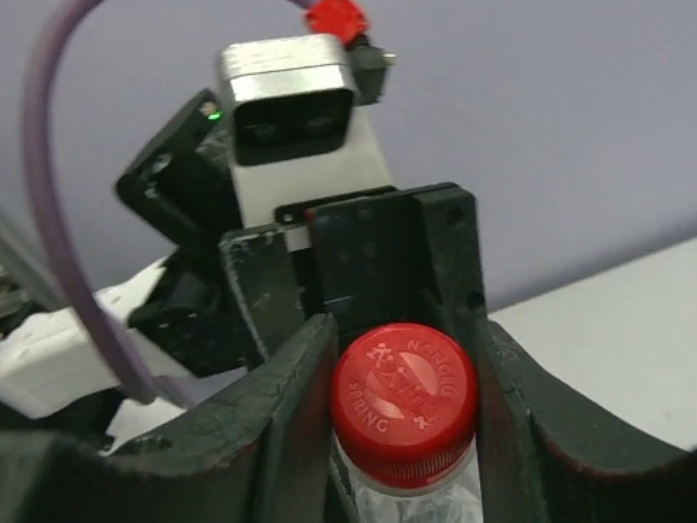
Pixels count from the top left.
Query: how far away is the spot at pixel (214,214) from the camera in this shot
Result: About 29.0 centimetres
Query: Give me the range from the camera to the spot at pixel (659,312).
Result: About 70.9 centimetres
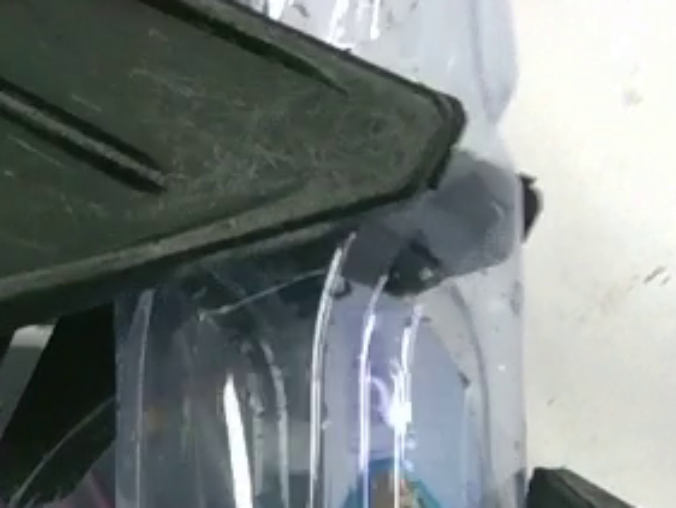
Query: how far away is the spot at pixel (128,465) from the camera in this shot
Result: About 14.4 centimetres
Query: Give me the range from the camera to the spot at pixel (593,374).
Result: About 48.2 centimetres
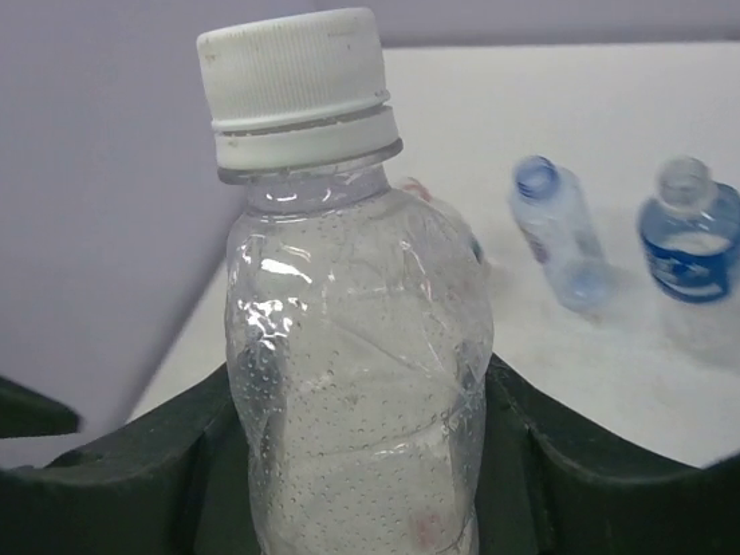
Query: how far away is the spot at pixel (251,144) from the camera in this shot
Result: About 9.4 centimetres
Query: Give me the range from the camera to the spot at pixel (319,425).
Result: About 9.7 centimetres
